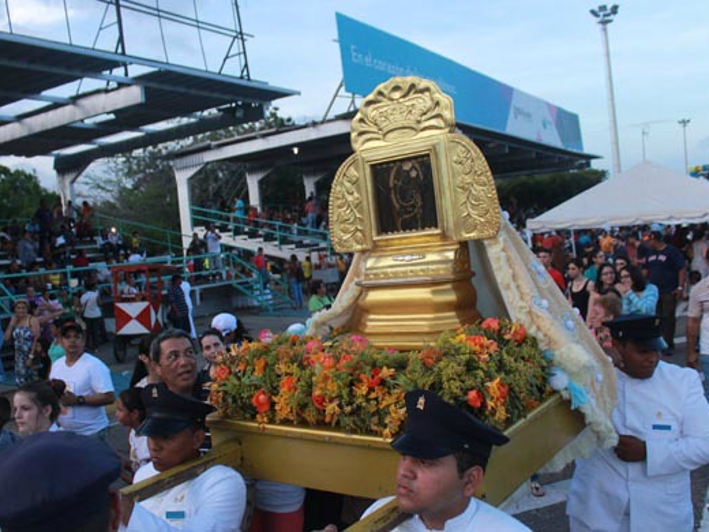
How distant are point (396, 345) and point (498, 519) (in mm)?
1447

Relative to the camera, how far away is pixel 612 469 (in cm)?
303

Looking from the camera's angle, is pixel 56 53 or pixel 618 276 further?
pixel 56 53

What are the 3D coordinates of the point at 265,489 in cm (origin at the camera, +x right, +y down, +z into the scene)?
(-40, 99, 290)

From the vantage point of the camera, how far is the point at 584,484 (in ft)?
10.2

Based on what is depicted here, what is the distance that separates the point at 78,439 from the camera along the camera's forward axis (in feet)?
4.79

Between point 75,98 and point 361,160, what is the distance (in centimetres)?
1282

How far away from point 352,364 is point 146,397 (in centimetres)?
85

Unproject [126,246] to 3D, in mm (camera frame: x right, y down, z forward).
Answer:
(-7157, -619, 20409)

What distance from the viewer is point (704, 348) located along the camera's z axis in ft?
19.9

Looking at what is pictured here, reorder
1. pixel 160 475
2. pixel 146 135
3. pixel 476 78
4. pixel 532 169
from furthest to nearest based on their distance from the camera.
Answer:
pixel 532 169 > pixel 476 78 > pixel 146 135 > pixel 160 475

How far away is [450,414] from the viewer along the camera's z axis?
77.8 inches

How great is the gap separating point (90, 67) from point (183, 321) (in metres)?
5.22

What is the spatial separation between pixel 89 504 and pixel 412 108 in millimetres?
2688

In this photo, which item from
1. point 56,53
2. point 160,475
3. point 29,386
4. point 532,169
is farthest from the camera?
point 532,169

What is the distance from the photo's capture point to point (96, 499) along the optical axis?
4.54 feet

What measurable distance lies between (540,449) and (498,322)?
648 mm

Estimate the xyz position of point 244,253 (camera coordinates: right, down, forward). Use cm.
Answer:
(-392, -46, 2338)

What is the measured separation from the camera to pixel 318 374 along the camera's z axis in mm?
2710

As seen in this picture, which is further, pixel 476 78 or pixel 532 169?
pixel 532 169

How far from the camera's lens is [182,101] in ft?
49.4

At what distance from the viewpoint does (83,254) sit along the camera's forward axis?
56.1ft

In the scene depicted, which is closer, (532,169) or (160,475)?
(160,475)
